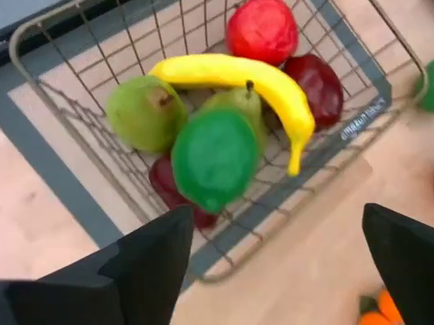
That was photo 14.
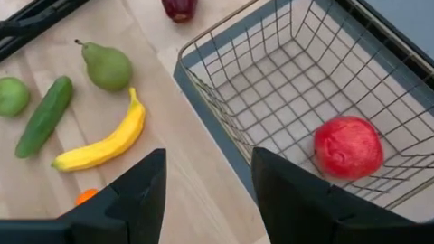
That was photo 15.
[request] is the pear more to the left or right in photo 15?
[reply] left
